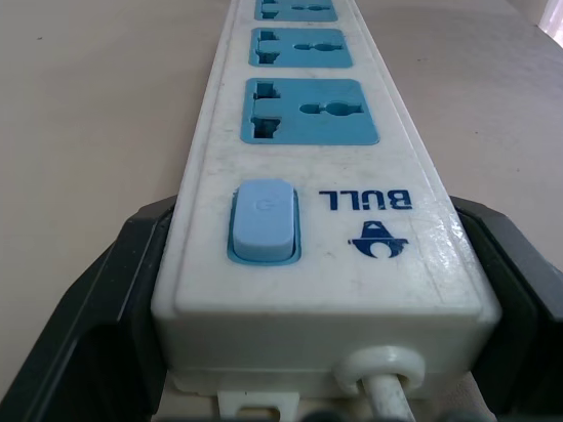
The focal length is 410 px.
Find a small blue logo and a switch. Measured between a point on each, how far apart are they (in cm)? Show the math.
Small blue logo: pixel (373, 233), depth ~ 7.3 cm
Switch: pixel (264, 227), depth ~ 7.0 cm
Offset in the image plane ~ 2.0 cm
Depth offset = 7.3 - 7.0 = 0.3 cm
Distance = sqrt(offset in the image plane**2 + depth offset**2) = sqrt(2.0**2 + 0.3**2) = 2.0 cm
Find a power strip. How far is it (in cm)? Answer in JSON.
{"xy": [312, 183], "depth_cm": 8.4}
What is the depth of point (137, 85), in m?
0.187
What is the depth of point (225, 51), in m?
0.143
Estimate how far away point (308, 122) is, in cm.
10.2
